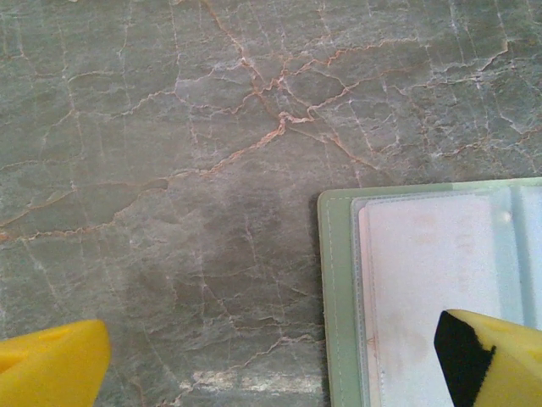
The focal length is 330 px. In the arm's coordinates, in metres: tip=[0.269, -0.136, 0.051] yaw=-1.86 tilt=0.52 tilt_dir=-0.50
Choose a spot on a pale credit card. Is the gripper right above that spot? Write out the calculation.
Pale credit card: pixel (423, 280)
Where the gripper would land: (260, 295)
Gap right in the image ≈ 0.065 m
Gap up in the image ≈ 0.006 m
Image right, in the arm's axes = (cos(yaw), sin(yaw)) = (cos(-1.86), sin(-1.86)) = (-0.285, -0.958)
Image up, in the arm's axes = (-sin(yaw), cos(yaw)) = (0.958, -0.285)
Move = gap right × image right + gap up × image up = 0.065 × (-0.285, -0.958) + 0.006 × (0.958, -0.285) = (-0.013, -0.064) m
Goal = tip + move = (0.269, -0.136) + (-0.013, -0.064) = (0.256, -0.200) m
Length of the move = √((-0.013)² + (-0.064)²) = 0.065 m
Lined up (within 0.02 m)? 0.065 ≥ 0.02, so no
